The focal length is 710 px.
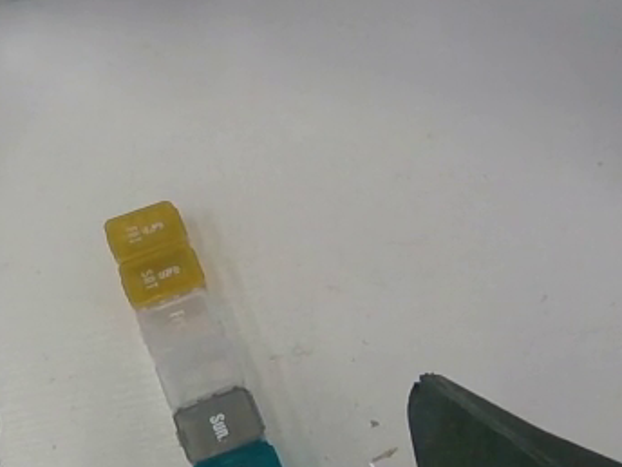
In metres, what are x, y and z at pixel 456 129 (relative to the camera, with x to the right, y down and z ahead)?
(0.086, -0.062, 0.453)

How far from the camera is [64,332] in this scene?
1.208 feet

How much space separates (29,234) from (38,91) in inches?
4.44

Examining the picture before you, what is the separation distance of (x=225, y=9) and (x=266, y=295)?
22.5cm

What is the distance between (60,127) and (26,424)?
19.6 cm

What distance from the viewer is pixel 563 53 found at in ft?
1.605

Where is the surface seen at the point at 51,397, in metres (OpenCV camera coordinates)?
(-0.136, 0.085, 0.348)

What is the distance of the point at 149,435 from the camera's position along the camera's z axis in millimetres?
341

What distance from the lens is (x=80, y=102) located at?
455 mm

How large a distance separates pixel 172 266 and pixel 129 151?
0.347 feet

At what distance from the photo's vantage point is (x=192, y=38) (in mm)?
488

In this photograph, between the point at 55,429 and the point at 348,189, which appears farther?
the point at 348,189

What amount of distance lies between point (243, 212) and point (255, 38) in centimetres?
14.0

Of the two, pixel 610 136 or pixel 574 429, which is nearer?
pixel 574 429

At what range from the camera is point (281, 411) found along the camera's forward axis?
35.2 cm

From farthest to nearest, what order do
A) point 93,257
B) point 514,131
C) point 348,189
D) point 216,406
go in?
point 514,131
point 348,189
point 93,257
point 216,406

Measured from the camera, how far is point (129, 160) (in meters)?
0.432

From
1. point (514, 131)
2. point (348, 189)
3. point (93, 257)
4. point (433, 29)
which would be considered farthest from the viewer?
point (433, 29)

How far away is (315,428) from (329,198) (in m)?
0.138

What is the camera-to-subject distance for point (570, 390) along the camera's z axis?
14.40 inches

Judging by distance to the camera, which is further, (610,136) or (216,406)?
(610,136)

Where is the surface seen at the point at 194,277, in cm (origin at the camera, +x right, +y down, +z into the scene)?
(-6.1, 2.3, 36.3)

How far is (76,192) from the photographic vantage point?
0.417 metres
